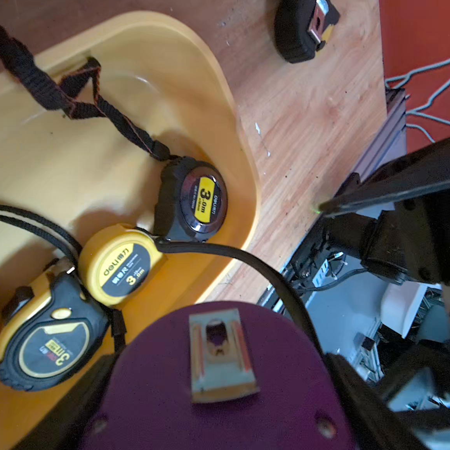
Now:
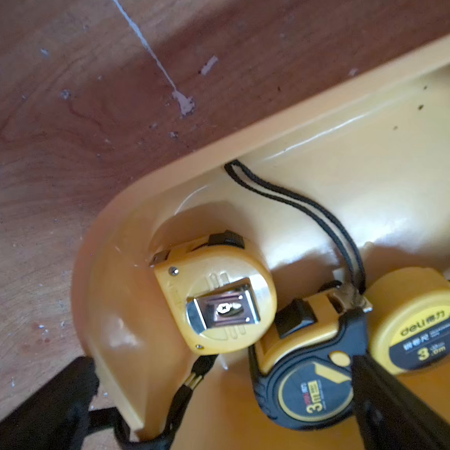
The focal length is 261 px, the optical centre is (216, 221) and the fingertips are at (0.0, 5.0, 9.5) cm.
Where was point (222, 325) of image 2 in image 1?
out of view
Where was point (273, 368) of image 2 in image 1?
[5, 351]
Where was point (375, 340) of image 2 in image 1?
[89, 287]
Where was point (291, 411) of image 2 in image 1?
[43, 373]
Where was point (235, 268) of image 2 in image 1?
out of view
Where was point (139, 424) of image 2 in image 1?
out of view
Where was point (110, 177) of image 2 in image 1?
out of view
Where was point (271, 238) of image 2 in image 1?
out of view
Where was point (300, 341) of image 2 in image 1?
[22, 319]
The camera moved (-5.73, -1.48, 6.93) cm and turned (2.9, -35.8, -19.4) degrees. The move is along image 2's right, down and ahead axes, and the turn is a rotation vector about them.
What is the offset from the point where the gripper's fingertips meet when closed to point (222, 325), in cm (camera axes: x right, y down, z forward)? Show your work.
Match in image 1: out of view, so can't triangulate
Estimated depth: about 12.3 cm
Right of the camera: about 0.3 cm
Down from the camera: about 4.6 cm
Offset = (right, down, depth) - fingertips = (0.3, 4.6, 12.3) - (0.0, 5.0, 9.5) = (0.3, -0.4, 2.8) cm
Between the fingers? no
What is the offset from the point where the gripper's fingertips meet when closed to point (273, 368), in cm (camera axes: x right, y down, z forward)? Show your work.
Match in image 1: (5, 351)
Lens distortion: small
Corrected for the turn = (5, 351) rotated by (-2.9, 35.8, 19.4) degrees = (174, 297)
Disparity in x = 174 - 273 = -99 px
Pixels from centre = 174 - 216 = -42 px
Depth = (focal length * move right - pixels from centre * move ahead) / disparity = (261 * (-5.73) - (-42) * 6.93) / (-99) = (-1495.53 - (-291.06)) / (-99) = -1204.47 / (-99) = 12.2 cm
Right of the camera: about 2.7 cm
Down from the camera: about 6.4 cm
Offset = (right, down, depth) - fingertips = (2.7, 6.4, 12.2) - (0.0, 5.0, 9.5) = (2.7, 1.4, 2.7) cm
Between the fingers? no
